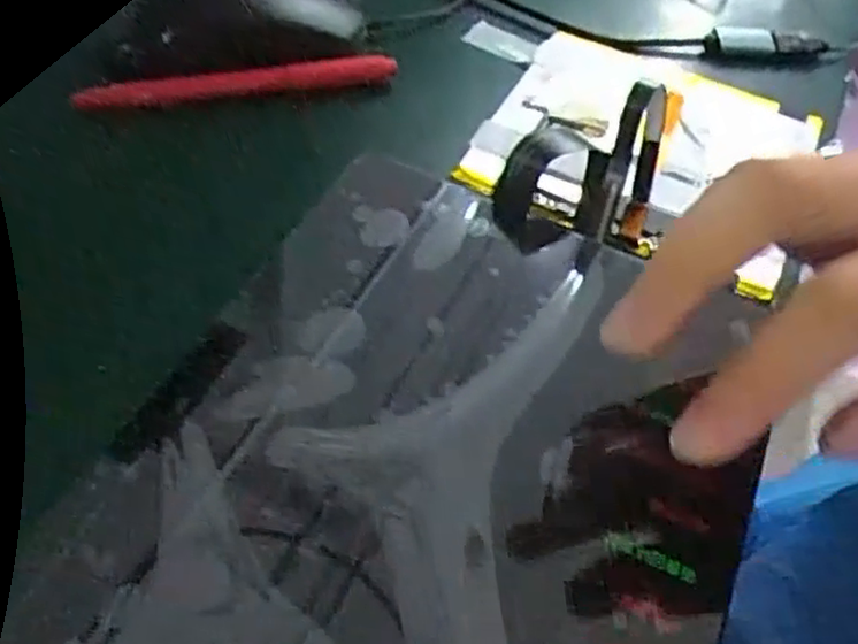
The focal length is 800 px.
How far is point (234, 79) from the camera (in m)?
0.33
